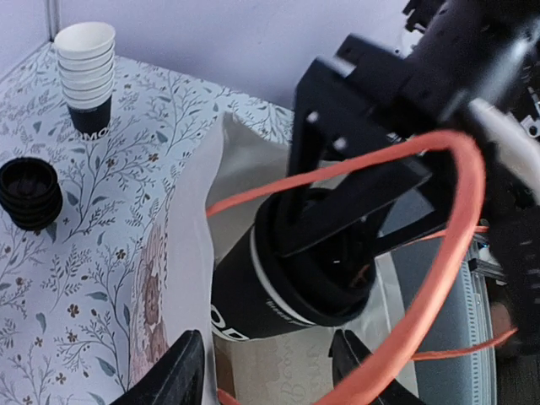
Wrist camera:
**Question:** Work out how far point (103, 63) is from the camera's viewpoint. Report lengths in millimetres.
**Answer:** The camera is 323 mm from point (103, 63).

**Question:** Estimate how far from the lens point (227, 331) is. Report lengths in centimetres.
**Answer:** About 19.8 cm from the camera.

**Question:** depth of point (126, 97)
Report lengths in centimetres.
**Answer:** Roughly 51.3 cm.

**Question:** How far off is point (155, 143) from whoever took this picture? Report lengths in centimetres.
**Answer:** The depth is 47.9 cm.

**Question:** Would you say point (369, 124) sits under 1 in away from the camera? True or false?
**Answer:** false

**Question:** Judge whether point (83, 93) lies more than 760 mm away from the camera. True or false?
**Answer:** false

